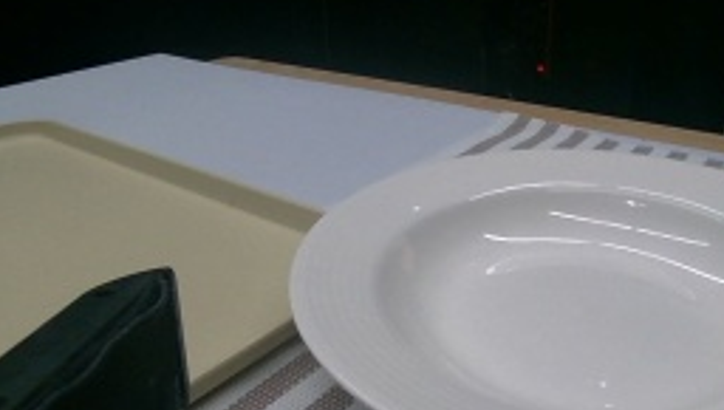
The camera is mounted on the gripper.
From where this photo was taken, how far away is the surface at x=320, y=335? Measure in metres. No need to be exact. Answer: Depth: 0.18 metres.
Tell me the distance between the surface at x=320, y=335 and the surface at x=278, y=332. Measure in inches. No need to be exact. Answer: I get 2 inches.
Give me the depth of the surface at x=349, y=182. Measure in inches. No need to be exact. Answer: Maybe 15 inches.
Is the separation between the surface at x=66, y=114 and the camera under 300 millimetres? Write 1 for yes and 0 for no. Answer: 0
